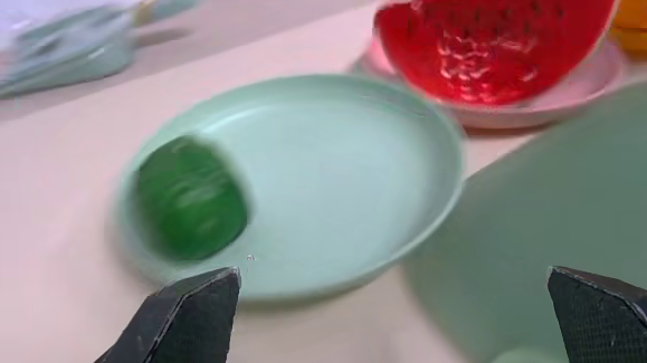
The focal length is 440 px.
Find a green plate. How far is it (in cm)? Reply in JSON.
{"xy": [350, 164], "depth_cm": 27.5}
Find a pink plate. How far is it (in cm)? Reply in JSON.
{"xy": [601, 74], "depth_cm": 32.0}
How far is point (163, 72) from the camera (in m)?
0.409
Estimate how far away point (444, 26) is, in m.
0.301
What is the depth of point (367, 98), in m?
0.308
